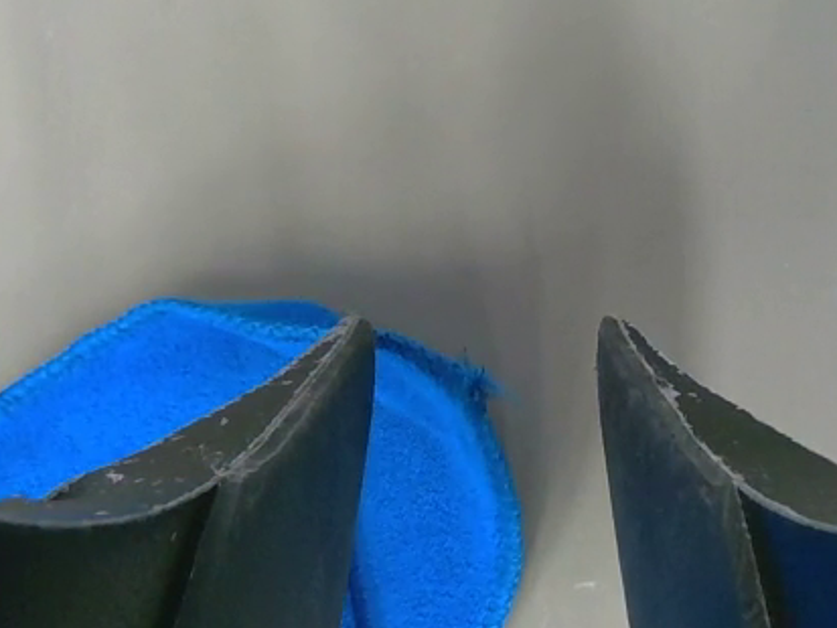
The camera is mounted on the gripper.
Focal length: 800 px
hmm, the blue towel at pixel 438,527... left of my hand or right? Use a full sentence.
Measured against the claw, the blue towel at pixel 438,527 lies left.
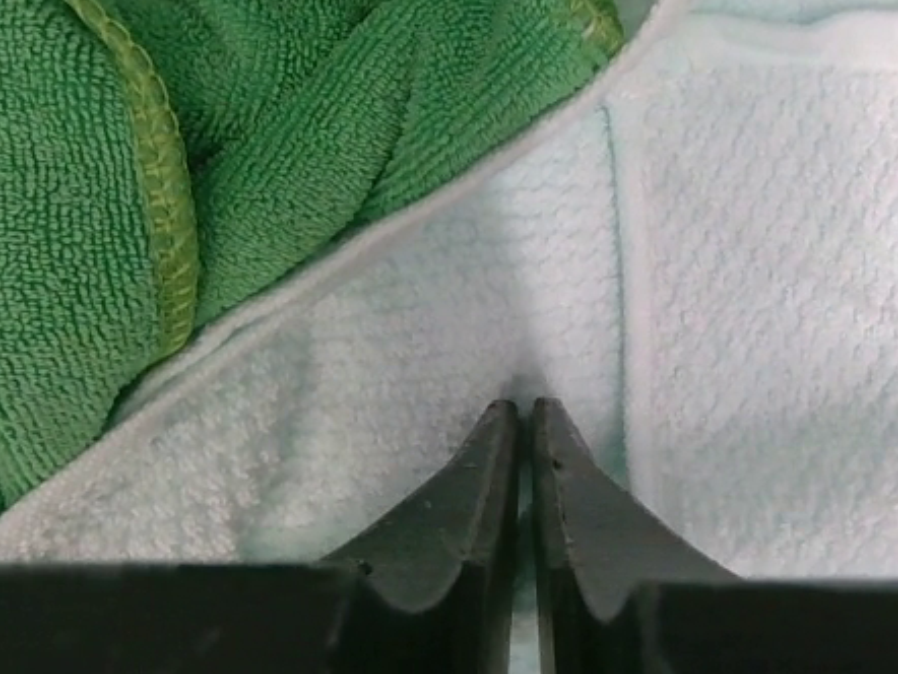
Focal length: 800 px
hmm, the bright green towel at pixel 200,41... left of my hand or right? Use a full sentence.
Measured against the claw, the bright green towel at pixel 200,41 lies left.
